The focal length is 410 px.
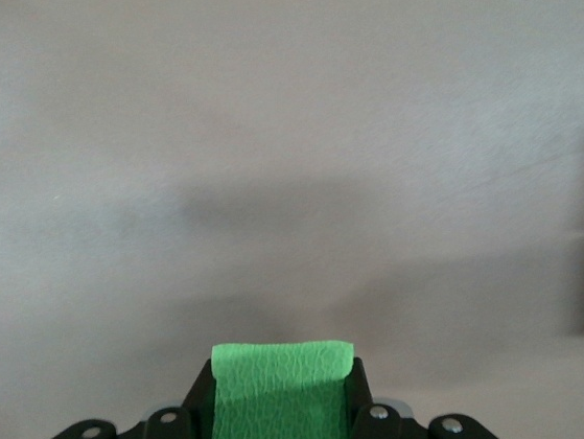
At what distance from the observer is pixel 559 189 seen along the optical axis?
0.23m

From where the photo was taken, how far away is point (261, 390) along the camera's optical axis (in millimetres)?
136

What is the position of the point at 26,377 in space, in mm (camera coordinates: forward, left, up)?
(305, 197, -118)

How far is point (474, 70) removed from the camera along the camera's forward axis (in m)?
0.23

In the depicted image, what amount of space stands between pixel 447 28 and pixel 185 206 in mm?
195

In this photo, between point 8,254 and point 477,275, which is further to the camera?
point 8,254

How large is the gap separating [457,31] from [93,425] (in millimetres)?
255

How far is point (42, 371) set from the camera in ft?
0.99

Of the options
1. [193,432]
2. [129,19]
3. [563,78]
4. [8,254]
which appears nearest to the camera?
[193,432]

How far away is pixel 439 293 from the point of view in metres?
0.25

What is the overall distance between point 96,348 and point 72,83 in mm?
184

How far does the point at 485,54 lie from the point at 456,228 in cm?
10.3

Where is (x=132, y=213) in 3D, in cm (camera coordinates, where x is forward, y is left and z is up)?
(27.8, 10.8, 0.4)

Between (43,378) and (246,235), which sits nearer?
(246,235)

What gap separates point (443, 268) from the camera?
24.6 cm

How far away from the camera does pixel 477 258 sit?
0.24 meters

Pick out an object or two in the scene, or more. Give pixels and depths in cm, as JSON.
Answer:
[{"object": "block", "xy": [280, 406], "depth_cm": 13.4}]

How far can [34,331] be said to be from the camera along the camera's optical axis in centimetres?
30.0
